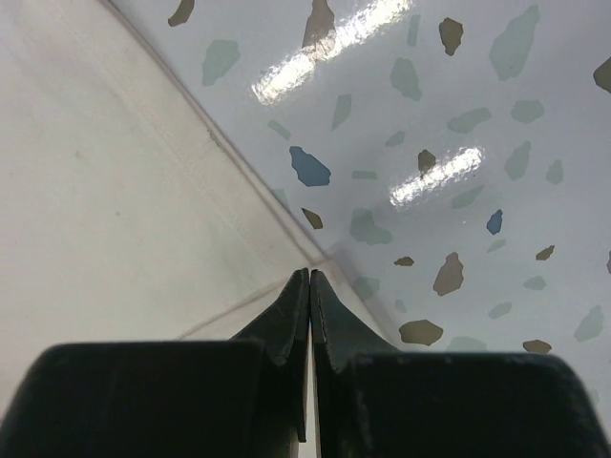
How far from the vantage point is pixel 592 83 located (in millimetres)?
140

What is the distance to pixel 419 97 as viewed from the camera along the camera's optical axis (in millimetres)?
148

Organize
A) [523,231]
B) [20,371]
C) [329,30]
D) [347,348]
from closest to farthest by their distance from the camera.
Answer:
1. [347,348]
2. [329,30]
3. [523,231]
4. [20,371]

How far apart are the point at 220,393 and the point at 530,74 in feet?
0.525

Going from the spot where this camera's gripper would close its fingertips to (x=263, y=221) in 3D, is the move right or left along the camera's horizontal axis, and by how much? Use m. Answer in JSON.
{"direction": "left", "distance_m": 0.021}

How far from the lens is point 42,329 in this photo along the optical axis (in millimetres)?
210

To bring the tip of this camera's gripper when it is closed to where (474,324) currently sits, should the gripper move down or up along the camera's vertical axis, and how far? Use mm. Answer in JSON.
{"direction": "down", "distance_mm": 26}

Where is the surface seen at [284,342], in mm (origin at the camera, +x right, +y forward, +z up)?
(-6, 79, -23)

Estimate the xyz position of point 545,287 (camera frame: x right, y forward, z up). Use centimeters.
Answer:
(10.8, 17.3, -2.5)

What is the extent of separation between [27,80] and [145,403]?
7.33 inches

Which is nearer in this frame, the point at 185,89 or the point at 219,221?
the point at 185,89

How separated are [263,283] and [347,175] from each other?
68 mm

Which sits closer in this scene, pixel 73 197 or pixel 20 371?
pixel 73 197

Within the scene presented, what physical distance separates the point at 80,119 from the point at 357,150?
0.122 meters

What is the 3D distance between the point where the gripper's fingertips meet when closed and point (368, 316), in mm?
53

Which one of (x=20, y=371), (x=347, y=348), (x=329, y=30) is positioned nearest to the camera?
(x=347, y=348)

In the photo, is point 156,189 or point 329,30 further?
point 156,189

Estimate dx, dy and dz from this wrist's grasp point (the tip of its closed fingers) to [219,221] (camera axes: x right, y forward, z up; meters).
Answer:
(-0.043, 0.026, 0.024)

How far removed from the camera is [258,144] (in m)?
0.160

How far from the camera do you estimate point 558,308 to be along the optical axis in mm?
176

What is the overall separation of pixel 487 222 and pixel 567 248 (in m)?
0.038

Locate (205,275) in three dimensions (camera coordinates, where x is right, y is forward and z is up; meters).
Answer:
(-0.054, 0.187, -0.020)

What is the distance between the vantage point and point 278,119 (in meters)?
0.156

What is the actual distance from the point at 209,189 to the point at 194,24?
0.066 meters

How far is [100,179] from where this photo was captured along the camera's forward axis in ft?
0.567

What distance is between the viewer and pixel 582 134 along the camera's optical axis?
0.147m

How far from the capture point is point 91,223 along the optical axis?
0.597 feet
